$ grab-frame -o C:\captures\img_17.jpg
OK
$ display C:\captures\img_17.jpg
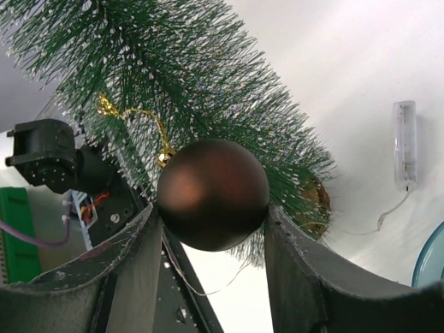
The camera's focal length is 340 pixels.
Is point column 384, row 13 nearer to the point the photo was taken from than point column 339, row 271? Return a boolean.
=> false
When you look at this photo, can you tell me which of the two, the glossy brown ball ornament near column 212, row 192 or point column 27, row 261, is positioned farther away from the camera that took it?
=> point column 27, row 261
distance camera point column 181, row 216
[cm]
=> 12.9 centimeters
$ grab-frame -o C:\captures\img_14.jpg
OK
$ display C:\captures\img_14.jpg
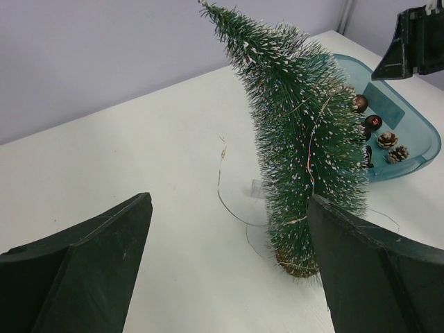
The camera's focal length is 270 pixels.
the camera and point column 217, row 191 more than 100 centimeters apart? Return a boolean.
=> false
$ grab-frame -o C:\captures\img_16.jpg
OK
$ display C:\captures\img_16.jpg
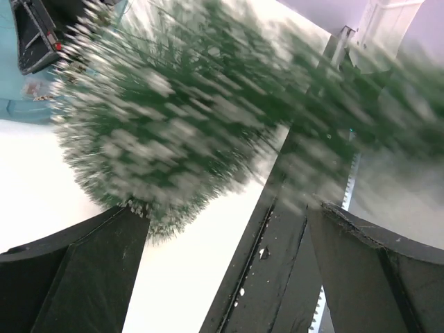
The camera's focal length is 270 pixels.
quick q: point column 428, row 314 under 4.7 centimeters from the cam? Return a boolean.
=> false
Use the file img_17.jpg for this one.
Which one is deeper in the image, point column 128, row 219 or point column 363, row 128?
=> point column 128, row 219
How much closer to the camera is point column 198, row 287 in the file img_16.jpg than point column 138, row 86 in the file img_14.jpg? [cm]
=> 34.5 centimeters
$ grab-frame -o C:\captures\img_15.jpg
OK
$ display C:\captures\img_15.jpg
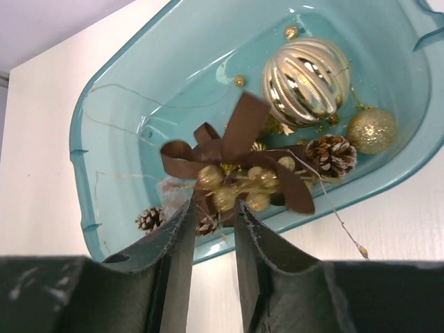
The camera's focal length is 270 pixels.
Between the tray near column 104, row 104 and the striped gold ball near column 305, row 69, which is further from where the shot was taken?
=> the tray
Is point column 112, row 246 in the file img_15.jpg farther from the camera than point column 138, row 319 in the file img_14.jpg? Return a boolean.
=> false
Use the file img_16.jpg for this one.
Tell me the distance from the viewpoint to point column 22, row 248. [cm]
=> 7.8 centimeters
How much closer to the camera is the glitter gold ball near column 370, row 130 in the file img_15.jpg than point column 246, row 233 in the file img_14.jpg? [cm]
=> 25.8 centimeters
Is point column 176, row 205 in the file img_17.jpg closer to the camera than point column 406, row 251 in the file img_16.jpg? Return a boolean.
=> false
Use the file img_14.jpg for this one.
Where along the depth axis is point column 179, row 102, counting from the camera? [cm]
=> 70.3 centimeters
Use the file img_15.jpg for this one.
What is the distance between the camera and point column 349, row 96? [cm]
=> 25.4 centimeters
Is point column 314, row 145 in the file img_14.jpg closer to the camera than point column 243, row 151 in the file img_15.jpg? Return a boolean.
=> false
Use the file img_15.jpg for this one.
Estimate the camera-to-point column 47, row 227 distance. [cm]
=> 50.0 centimeters
